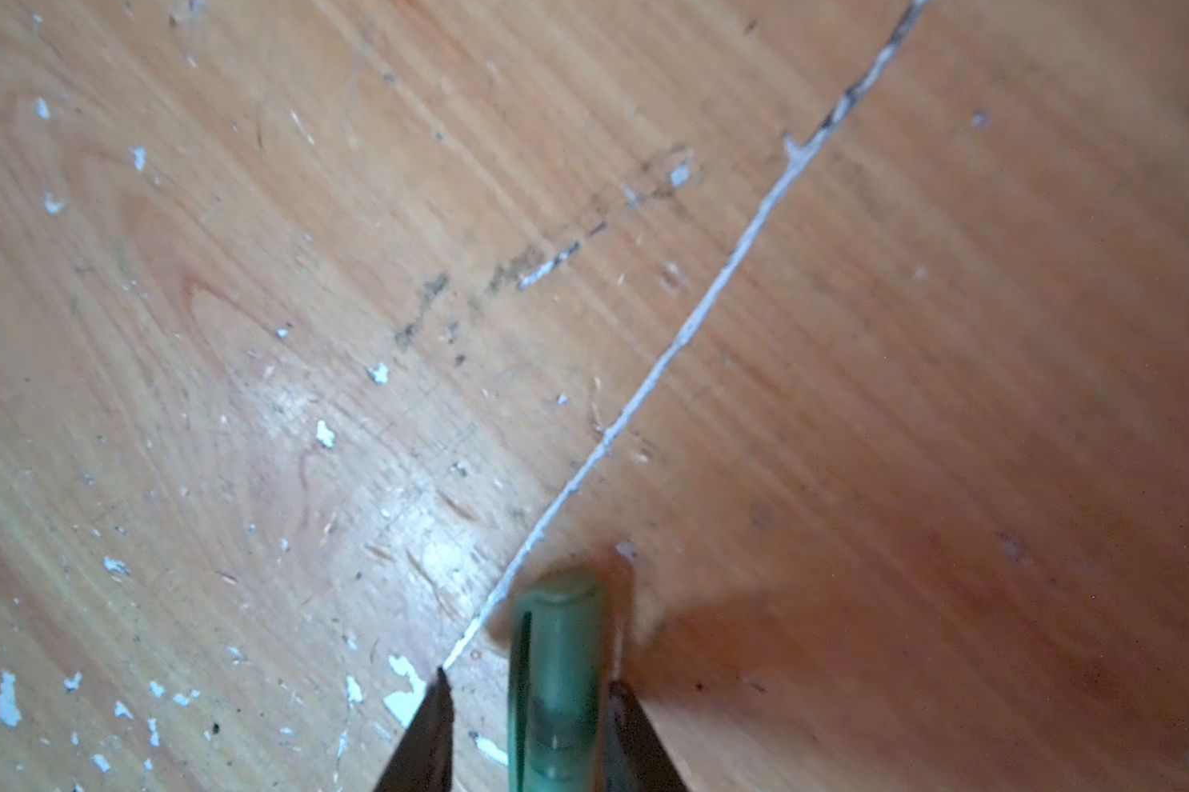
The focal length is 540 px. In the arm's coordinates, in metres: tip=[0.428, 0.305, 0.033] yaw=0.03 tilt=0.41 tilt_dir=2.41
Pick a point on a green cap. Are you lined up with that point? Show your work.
Green cap: at (557, 731)
Going straight down, the gripper lands at: (523, 705)
Error right in the picture: about 0.007 m
Error up in the picture: about -0.003 m
Picture right, in the arm's axes = (cos(yaw), sin(yaw)) = (cos(0.03), sin(0.03)) = (1.000, 0.030)
Picture up, in the arm's axes = (-sin(yaw), cos(yaw)) = (-0.030, 1.000)
Move = error right * picture right + error up * picture up = 0.007 * (1.000, 0.030) + (-0.003) * (-0.030, 1.000) = (0.007, -0.003) m
New position = tip + move = (0.428, 0.305) + (0.007, -0.003) = (0.435, 0.302) m
Length of the move = sqrt(0.007^2 + (-0.003)^2) = 0.008 m
Lined up (within 0.02 m)? 0.008 < 0.02, so yes
